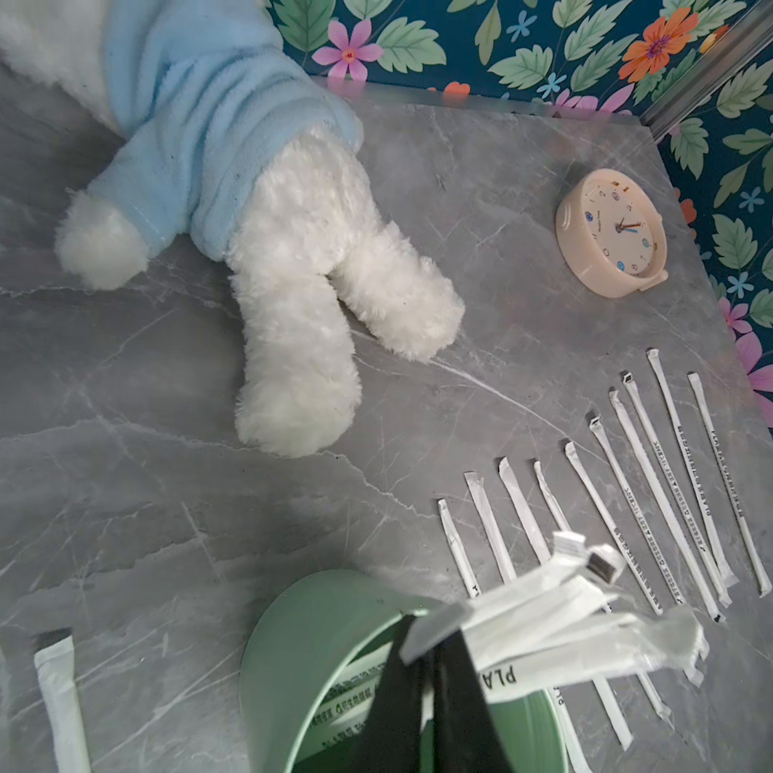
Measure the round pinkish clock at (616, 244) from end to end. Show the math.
Physical size ≈ 12.4 cm
Opposite edges: (579, 181), (643, 290)
Size in the image = √((643 − 579)² + (290 − 181)²) = 126 px
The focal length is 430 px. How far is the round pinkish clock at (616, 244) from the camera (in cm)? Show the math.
Distance = focal length × physical size / size in the image = 430 × 12.4 / 126 = 42.3 cm
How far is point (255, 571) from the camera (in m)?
0.264
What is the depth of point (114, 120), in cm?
23.9
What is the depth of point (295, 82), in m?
0.236
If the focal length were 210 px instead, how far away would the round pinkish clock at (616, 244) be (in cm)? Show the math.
Distance = focal length × physical size / size in the image = 210 × 12.4 / 126 = 20.7 cm
